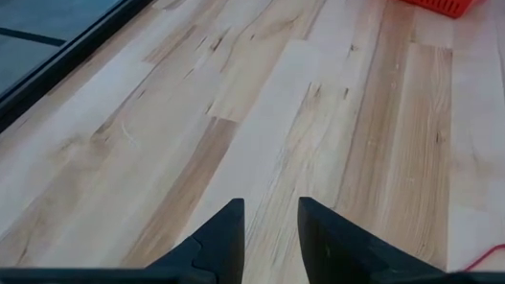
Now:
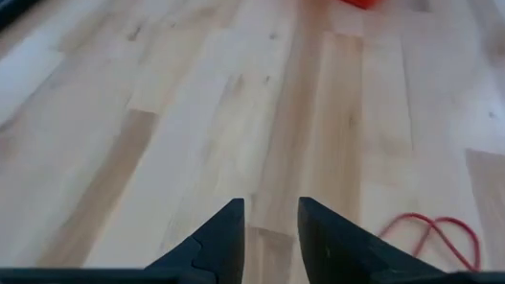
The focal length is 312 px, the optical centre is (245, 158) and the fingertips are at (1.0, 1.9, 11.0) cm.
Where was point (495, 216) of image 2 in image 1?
out of view
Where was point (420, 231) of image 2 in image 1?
out of view
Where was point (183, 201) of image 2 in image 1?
[259, 212]
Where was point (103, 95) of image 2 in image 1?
[186, 103]
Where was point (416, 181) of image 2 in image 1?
out of view
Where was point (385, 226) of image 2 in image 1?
[478, 257]
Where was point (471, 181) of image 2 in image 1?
out of view
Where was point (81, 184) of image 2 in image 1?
[164, 187]
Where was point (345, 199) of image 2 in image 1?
[430, 223]
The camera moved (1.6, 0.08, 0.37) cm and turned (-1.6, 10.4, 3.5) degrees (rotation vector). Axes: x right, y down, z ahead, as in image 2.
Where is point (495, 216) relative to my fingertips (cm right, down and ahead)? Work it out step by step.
In image 1: out of view, so can't triangulate
Depth: about 22.8 cm
Right of the camera: about 18.6 cm
Down from the camera: about 4.3 cm
Offset = (right, down, depth) - fingertips = (18.6, 4.3, 22.8) - (1.0, 1.9, 11.0) = (17.6, 2.4, 11.8) cm
Between the fingers? no
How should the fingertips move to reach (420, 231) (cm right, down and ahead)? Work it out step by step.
In image 1: out of view, so can't triangulate
Depth: about 22.0 cm
Right of the camera: about 12.5 cm
Down from the camera: about 5.2 cm
Offset = (right, down, depth) - fingertips = (12.5, 5.2, 22.0) - (1.0, 1.9, 11.0) = (11.5, 3.3, 11.0) cm
Between the fingers? no
